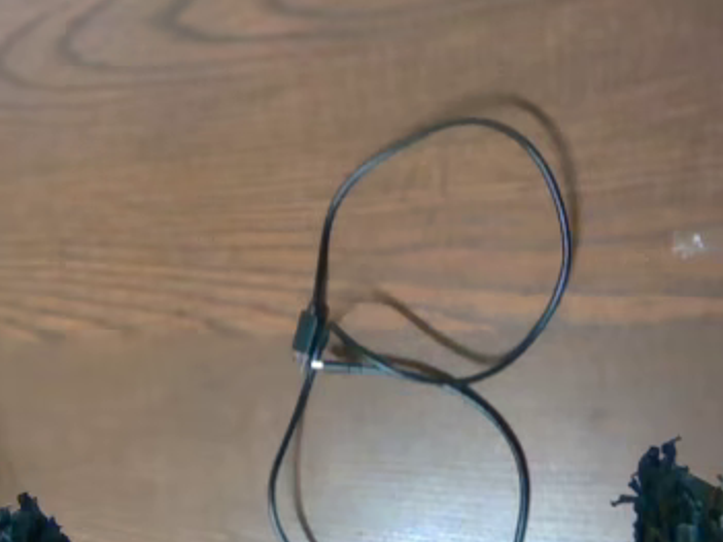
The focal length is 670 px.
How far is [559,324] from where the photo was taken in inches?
15.43

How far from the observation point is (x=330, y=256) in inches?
17.72

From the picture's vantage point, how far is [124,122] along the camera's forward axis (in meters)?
0.530

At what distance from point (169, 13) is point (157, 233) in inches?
6.81

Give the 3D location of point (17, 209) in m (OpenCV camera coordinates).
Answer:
(-0.301, -0.054, 0.568)

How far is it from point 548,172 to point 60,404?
0.414 meters

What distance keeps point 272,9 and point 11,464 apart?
1.405 ft

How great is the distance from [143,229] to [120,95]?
0.371 feet

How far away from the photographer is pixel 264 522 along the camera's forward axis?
1.480 feet

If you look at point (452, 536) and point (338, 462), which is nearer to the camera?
point (452, 536)

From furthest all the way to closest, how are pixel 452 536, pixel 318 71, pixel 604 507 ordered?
1. pixel 318 71
2. pixel 452 536
3. pixel 604 507

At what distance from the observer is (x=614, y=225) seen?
0.386 metres

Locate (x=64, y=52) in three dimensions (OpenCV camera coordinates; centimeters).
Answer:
(-25.3, -18.6, 56.2)

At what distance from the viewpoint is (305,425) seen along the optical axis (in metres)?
0.446

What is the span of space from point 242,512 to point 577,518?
223mm

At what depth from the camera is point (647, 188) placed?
0.381 m

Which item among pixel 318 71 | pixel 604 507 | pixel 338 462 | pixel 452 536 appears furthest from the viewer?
pixel 318 71

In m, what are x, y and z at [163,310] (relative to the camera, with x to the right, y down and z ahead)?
(-0.150, 0.030, 0.499)

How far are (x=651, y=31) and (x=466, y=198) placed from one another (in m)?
0.136

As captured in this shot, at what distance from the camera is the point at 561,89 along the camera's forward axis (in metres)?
0.404

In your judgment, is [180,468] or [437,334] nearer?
[437,334]

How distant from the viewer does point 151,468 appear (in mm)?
491

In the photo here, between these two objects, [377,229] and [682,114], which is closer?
[682,114]
